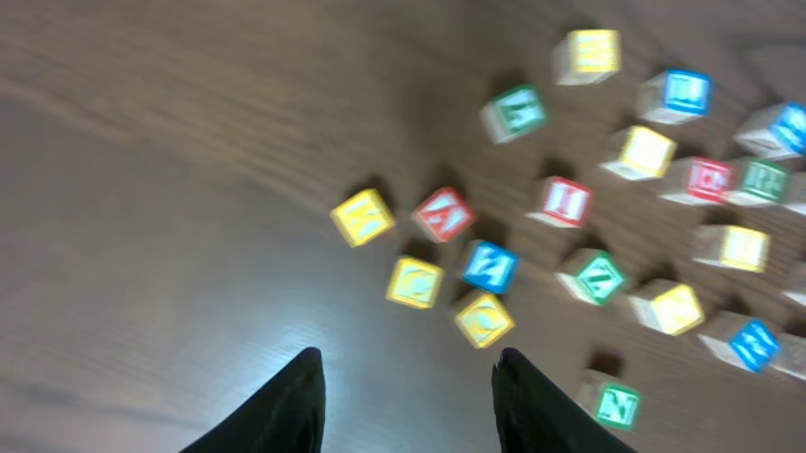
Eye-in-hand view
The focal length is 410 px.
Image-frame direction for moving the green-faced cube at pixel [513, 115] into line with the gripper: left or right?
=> left
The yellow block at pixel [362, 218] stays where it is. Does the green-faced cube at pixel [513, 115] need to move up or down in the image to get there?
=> down
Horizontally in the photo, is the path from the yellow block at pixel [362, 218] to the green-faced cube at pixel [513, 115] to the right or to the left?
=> right
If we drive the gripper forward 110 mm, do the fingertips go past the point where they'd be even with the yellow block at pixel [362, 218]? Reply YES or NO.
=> NO
